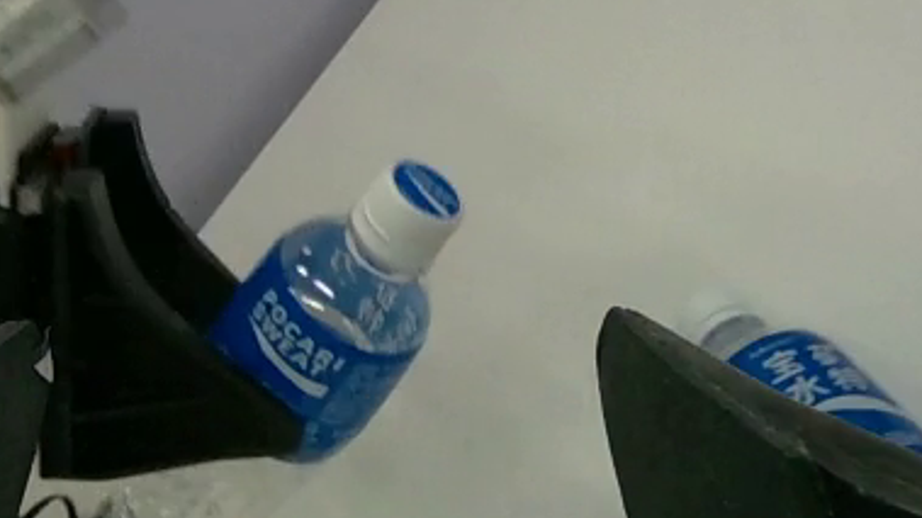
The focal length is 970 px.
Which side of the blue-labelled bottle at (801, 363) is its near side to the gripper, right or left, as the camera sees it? left
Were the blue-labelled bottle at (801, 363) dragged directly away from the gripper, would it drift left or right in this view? right
